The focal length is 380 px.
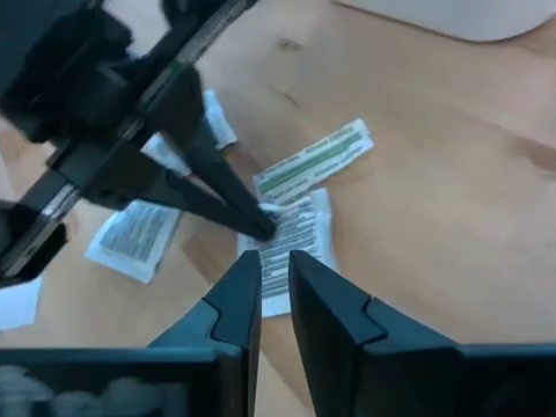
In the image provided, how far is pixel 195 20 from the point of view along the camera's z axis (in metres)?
0.160

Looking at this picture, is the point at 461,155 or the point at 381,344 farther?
the point at 461,155

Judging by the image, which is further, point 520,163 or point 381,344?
point 520,163

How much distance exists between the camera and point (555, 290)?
0.411 feet

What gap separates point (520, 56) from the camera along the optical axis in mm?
161

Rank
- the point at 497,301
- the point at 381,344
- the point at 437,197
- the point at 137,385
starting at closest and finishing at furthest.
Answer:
the point at 137,385
the point at 381,344
the point at 497,301
the point at 437,197

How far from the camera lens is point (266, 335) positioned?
0.158m

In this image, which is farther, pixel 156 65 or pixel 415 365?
pixel 156 65

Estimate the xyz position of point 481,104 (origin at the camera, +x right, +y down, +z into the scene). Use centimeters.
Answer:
(8.2, -4.2, 16.0)

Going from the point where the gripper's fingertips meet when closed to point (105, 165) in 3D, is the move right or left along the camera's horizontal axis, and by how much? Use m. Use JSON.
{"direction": "left", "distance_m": 0.067}

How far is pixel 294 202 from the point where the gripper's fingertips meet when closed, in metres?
0.072

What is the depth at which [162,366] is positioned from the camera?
0.034 m

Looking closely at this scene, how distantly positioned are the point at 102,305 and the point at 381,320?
18.4cm

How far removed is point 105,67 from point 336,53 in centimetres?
12.0

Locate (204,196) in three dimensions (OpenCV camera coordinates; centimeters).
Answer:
(-3.2, -0.5, 16.1)

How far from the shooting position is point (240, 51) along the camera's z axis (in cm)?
24.3

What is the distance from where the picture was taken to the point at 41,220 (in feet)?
0.460

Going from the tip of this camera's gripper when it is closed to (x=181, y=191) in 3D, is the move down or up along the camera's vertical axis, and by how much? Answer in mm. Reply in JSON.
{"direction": "up", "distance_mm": 25}

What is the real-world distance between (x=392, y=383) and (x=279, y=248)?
0.121m

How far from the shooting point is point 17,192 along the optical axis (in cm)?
29.7

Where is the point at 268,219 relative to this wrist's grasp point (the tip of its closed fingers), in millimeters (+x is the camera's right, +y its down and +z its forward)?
(-6, -13, 62)

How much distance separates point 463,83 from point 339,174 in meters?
0.064

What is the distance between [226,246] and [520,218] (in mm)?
121

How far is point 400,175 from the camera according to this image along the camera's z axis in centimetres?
16.2

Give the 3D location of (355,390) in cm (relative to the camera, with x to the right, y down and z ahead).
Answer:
(1.2, 3.0, 6.3)

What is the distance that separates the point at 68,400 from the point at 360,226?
0.137m

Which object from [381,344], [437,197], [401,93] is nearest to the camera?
[381,344]
